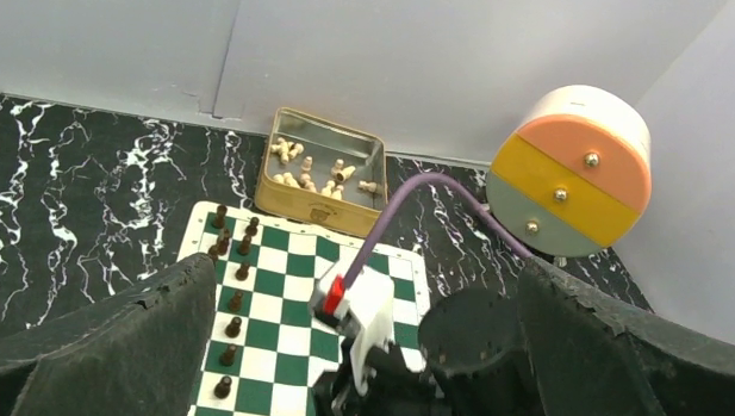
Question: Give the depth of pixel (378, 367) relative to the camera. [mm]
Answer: roughly 339 millimetres

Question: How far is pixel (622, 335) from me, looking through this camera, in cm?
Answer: roughly 8.7 centimetres

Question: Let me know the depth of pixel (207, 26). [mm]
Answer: roughly 714 millimetres

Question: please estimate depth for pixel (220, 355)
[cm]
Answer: roughly 55.0 centimetres

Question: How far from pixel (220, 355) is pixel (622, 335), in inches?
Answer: roughly 20.5 inches

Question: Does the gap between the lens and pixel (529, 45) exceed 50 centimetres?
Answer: yes

